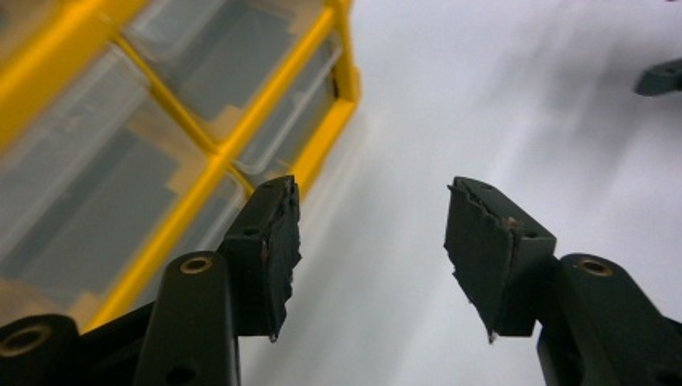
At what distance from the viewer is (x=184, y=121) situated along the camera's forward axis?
0.522 feet

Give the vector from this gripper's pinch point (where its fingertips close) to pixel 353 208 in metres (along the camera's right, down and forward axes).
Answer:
(0.001, 0.007, 0.184)

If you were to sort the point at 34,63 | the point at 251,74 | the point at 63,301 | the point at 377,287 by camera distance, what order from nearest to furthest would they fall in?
1. the point at 34,63
2. the point at 63,301
3. the point at 251,74
4. the point at 377,287

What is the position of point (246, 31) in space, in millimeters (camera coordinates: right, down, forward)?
(-46, -80, 173)

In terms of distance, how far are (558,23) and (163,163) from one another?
0.393m

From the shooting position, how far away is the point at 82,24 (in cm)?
10.4

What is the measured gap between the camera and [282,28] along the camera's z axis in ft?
0.637

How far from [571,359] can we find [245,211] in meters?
0.076

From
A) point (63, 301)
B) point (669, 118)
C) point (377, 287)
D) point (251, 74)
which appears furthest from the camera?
point (669, 118)

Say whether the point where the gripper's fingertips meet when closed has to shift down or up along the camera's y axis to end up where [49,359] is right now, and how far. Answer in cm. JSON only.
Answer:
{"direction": "down", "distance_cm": 1.9}

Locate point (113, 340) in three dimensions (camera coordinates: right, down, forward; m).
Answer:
(-0.043, 0.028, 0.065)

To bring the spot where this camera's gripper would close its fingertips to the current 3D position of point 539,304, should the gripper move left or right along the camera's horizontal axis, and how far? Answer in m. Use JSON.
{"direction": "right", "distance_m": 0.034}

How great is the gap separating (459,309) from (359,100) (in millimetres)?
193

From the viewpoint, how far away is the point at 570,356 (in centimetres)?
6.7

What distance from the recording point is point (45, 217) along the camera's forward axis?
0.397ft

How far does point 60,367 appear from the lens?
0.175 ft

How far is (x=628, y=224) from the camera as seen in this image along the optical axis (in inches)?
10.62

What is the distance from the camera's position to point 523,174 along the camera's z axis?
29.3cm

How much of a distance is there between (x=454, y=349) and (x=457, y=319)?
0.070ft

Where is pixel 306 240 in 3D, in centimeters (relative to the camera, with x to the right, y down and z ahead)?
(-2.7, 4.0, 29.0)

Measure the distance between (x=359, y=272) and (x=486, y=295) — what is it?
0.197m

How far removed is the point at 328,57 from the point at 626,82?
0.284 meters

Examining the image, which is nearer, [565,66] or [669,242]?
[669,242]

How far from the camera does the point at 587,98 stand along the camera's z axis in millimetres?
315

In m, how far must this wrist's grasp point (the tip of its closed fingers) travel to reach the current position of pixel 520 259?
0.048

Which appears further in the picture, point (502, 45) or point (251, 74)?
point (502, 45)

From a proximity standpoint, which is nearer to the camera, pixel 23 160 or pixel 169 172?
pixel 23 160
